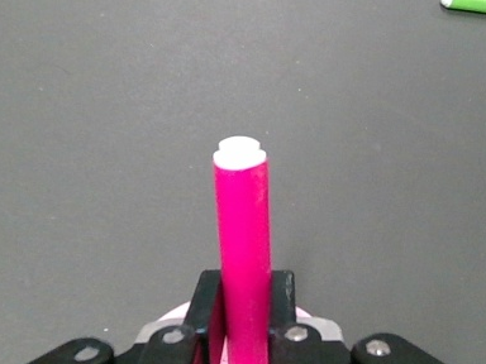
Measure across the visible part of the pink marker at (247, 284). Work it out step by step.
Physical size ≈ 1.3 cm
Edges: (223, 286), (268, 284)
Apparent size = √((268 - 223)² + (286 - 284)²) = 45 px
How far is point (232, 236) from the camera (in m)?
0.13
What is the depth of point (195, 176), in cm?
30.9
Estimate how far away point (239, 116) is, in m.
0.34
